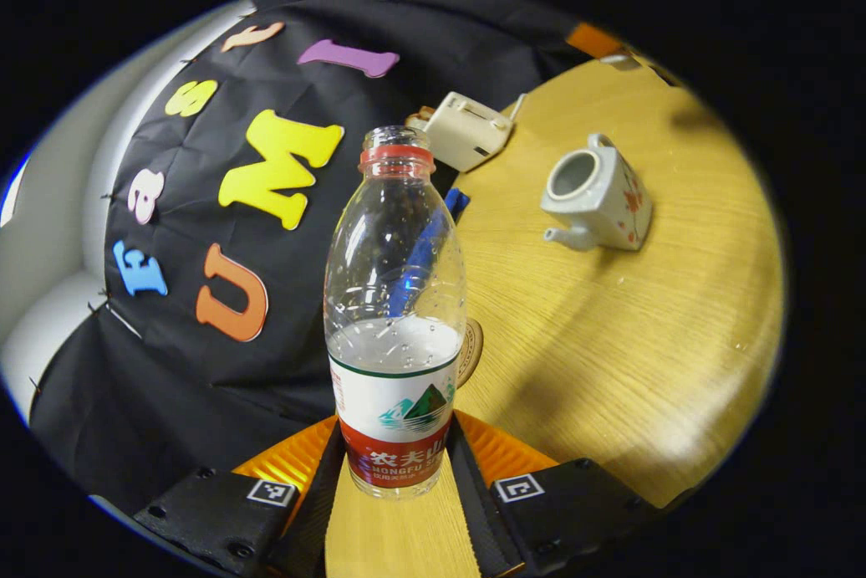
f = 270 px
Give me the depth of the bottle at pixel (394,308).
Close to 9.1 cm.

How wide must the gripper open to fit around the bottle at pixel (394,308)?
Just about 5.5 cm.

